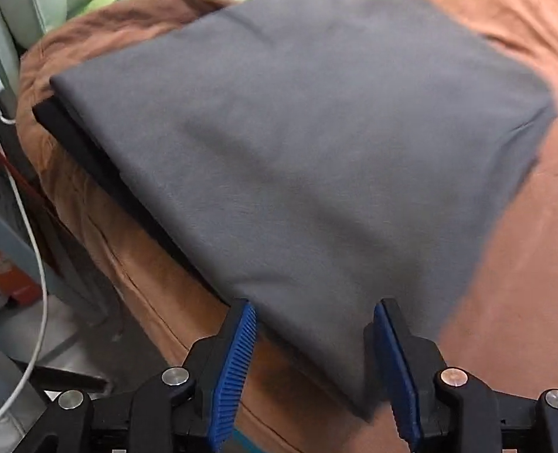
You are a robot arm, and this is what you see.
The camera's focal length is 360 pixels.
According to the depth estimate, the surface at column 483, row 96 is 200 mm from the camera.
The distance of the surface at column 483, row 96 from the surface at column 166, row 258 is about 220 mm.
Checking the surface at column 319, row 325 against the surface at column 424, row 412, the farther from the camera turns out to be the surface at column 319, row 325.
